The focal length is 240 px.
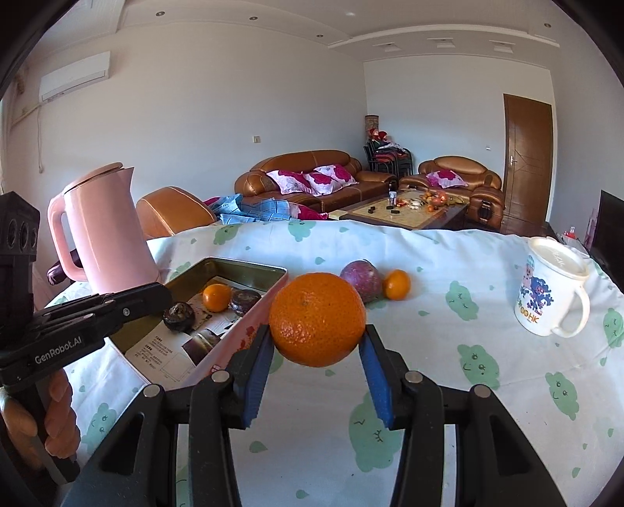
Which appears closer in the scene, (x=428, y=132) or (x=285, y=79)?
(x=285, y=79)

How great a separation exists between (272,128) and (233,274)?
299.9 centimetres

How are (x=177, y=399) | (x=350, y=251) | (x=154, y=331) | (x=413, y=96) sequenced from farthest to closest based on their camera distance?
(x=413, y=96), (x=350, y=251), (x=154, y=331), (x=177, y=399)

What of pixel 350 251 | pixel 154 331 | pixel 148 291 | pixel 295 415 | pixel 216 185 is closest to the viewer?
pixel 148 291

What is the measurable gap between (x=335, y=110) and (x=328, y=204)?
2171 millimetres

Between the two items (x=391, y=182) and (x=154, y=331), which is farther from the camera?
(x=391, y=182)

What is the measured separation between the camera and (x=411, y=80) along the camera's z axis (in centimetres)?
300.9

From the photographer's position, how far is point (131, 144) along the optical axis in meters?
1.573

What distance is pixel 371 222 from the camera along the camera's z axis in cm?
149.9

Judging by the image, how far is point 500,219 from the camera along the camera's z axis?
234.5 cm

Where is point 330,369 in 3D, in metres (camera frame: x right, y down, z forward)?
(0.015, 0.095, 0.210)

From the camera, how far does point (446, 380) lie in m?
0.177

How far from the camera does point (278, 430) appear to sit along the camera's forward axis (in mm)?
156

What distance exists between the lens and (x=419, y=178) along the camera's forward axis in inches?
120.95

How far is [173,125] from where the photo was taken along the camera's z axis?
5.968 feet

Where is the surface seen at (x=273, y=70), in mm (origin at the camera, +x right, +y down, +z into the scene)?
(-551, -2627, 2342)

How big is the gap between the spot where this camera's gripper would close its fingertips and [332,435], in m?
0.094

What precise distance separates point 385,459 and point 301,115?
363.1cm

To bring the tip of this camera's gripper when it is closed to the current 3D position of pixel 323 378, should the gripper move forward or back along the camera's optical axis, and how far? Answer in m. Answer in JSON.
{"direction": "forward", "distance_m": 0.072}

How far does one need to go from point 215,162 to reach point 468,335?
2764 mm

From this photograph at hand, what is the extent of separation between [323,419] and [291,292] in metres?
0.122

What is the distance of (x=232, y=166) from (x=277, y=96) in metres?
1.195

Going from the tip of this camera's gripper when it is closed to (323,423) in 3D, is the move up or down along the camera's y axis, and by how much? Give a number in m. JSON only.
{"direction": "down", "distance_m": 0.086}

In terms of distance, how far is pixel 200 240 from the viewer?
400mm

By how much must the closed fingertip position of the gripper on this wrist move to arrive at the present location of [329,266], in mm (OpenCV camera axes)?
(20, -39, 213)

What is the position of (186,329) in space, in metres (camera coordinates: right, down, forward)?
(-0.161, 0.077, 0.264)

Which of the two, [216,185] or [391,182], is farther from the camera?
[391,182]
